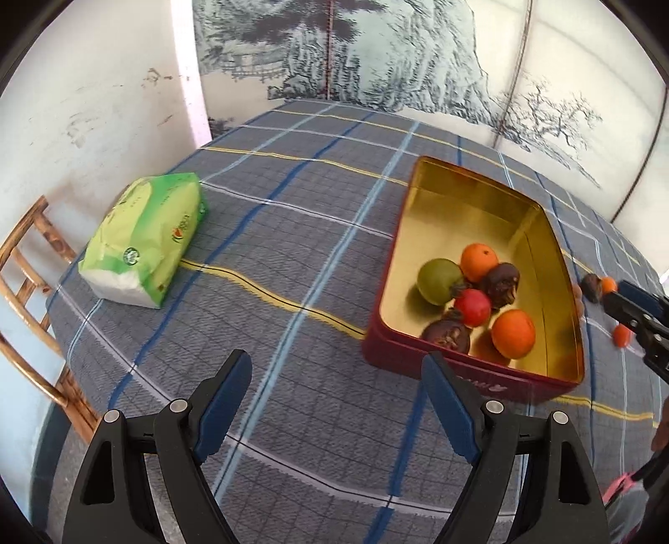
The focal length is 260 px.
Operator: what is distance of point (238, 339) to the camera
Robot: 174mm
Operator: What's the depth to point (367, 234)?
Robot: 245mm
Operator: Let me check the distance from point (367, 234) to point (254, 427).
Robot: 193mm
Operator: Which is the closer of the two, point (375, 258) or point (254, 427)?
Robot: Point (254, 427)
